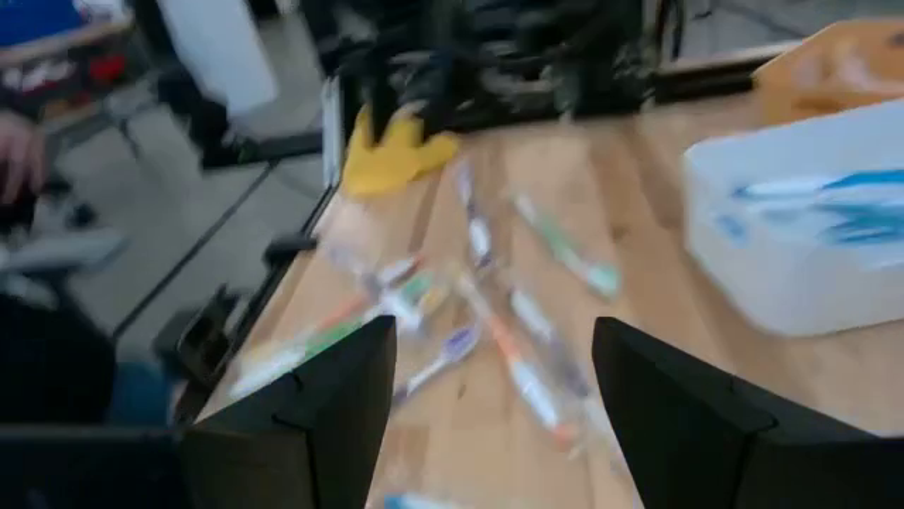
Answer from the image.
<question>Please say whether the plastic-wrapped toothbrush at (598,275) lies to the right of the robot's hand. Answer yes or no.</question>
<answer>yes</answer>
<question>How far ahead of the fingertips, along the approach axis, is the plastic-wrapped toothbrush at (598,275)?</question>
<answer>23.4 cm</answer>
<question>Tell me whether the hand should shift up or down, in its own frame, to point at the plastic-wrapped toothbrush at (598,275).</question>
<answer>down</answer>
